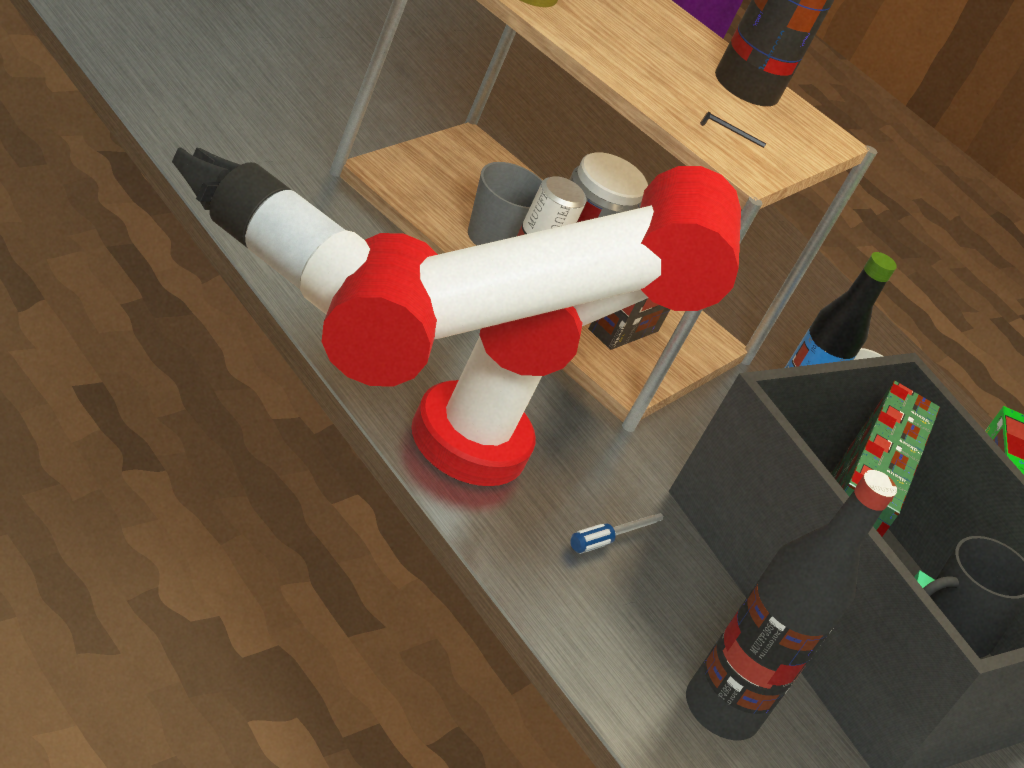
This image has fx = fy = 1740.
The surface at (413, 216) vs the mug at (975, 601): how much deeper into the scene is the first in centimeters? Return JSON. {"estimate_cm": 38}
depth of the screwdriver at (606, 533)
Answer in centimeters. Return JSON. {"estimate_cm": 170}
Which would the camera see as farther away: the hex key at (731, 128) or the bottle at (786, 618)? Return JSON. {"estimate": "hex key"}
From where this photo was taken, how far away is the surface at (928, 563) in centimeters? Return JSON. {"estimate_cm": 186}
